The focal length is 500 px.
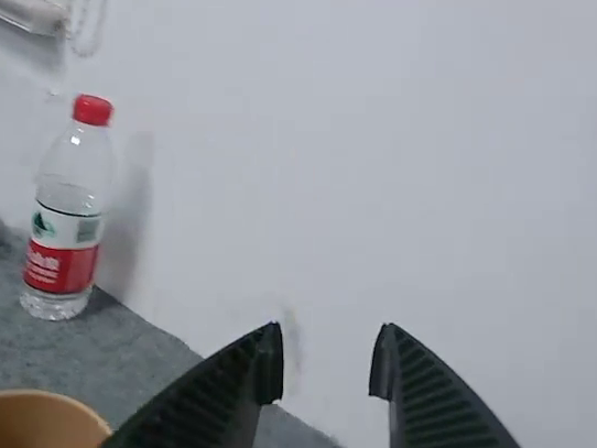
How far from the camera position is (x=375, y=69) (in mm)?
390

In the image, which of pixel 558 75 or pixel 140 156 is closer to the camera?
pixel 558 75

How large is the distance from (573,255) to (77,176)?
1.356ft

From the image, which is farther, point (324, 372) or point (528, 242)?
point (324, 372)

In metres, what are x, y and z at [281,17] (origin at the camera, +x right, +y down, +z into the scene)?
(-0.014, -0.169, 0.414)

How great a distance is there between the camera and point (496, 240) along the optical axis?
1.241ft

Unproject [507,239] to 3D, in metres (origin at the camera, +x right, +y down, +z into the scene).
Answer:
(0.157, 0.012, 0.375)

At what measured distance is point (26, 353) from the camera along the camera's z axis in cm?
45.9

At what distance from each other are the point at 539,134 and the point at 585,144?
3.0 cm

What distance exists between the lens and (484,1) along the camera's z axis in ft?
1.148

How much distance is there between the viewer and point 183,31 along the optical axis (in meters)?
0.455

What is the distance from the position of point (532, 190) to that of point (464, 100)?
8.2 cm

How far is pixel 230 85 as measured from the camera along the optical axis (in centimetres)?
44.7

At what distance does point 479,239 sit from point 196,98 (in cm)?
27.7

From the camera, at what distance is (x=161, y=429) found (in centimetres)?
8.6

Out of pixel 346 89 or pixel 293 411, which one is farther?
pixel 293 411

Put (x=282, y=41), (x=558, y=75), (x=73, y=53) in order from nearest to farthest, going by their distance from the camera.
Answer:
1. (x=558, y=75)
2. (x=282, y=41)
3. (x=73, y=53)

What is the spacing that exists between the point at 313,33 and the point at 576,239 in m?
0.253

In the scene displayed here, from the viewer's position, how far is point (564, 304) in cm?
36.6

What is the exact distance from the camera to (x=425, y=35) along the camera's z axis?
37.0 centimetres

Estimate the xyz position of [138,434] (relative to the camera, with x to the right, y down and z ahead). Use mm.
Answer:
(-27, 35, 84)

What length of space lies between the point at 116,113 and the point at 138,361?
246 millimetres

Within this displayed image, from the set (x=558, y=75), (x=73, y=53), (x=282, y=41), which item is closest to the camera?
(x=558, y=75)
